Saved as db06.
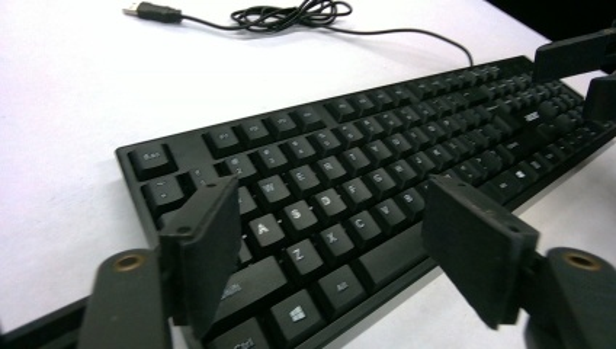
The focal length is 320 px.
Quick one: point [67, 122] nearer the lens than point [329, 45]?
Yes
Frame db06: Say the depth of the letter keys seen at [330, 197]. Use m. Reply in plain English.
Looks like 0.168 meters.
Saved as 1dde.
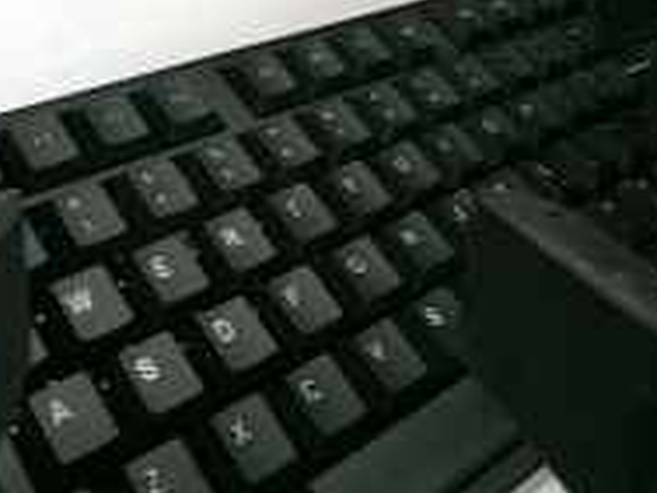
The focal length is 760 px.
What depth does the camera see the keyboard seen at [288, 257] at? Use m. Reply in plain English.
Roughly 0.178 meters from the viewpoint.
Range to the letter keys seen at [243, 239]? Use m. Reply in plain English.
The letter keys seen at [243, 239] sits about 0.171 meters away.
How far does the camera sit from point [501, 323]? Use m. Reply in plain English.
The camera is 0.100 meters from point [501, 323].
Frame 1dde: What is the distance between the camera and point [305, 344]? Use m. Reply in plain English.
Around 0.165 meters.
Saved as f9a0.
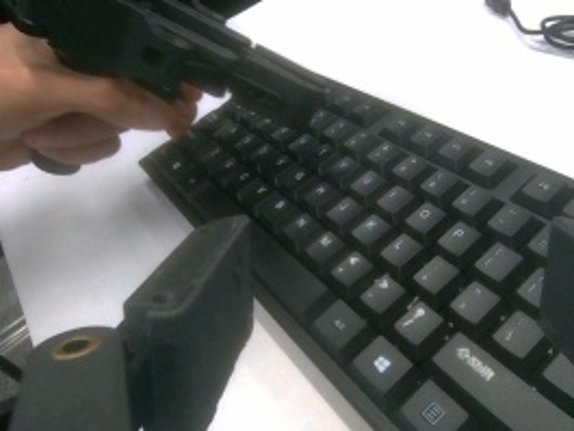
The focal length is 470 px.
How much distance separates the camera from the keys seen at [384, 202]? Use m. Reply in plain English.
I'd say 0.208 meters.
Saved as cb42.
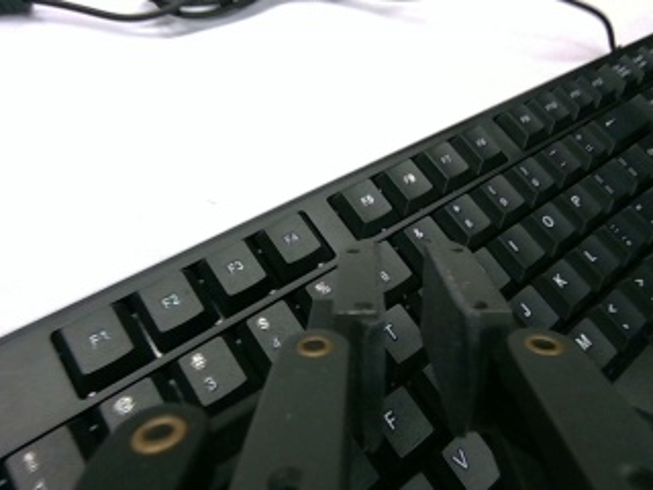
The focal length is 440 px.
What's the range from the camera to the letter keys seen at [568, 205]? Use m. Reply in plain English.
Estimated at 0.160 meters.
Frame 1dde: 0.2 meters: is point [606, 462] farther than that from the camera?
No
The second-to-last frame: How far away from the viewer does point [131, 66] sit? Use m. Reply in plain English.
Around 0.199 meters.
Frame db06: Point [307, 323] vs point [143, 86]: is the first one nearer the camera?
Yes
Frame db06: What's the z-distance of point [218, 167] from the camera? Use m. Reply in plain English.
Depth: 0.167 meters.
